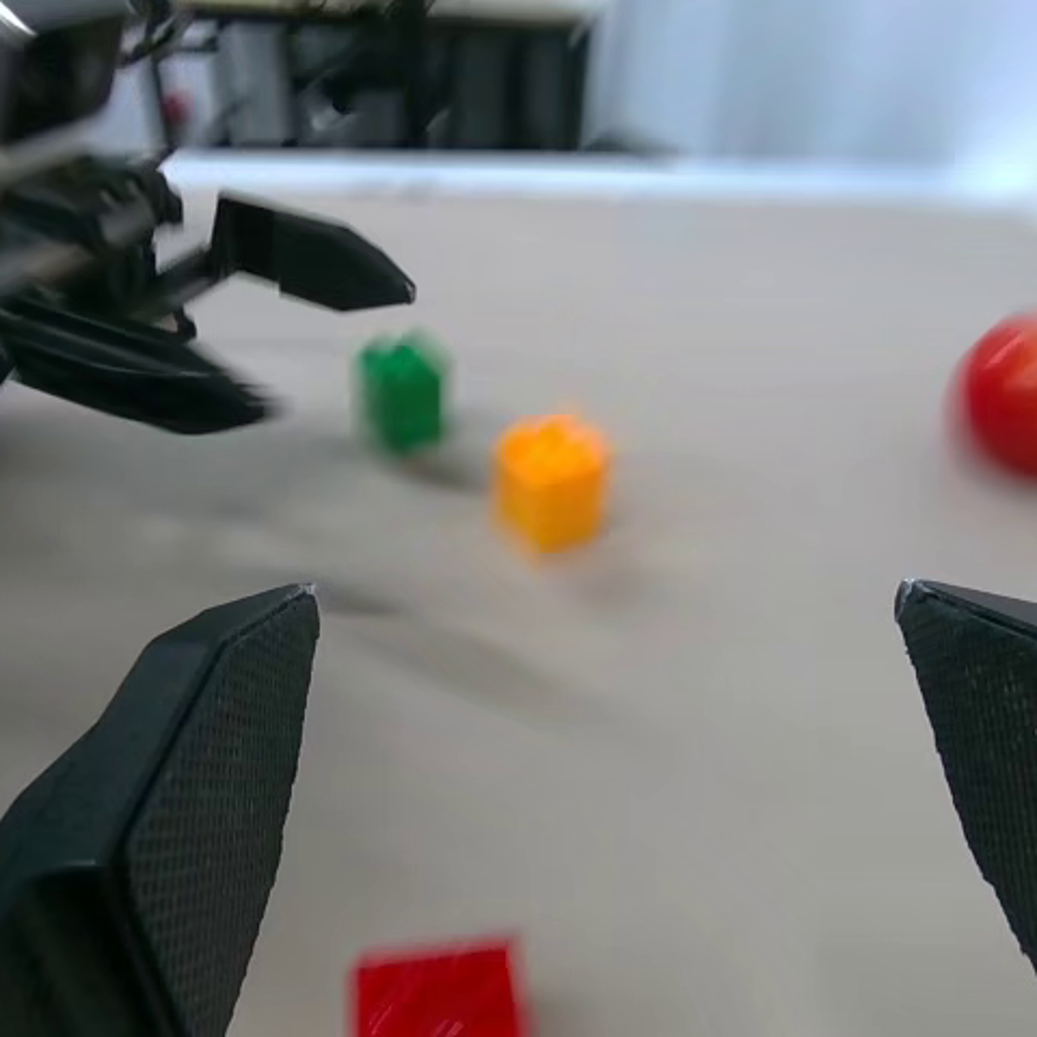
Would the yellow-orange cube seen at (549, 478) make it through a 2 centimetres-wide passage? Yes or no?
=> no
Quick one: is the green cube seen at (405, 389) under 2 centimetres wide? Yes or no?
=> no
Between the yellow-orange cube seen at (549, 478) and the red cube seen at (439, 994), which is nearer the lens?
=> the red cube
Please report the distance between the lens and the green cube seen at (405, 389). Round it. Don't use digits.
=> thirty-six centimetres
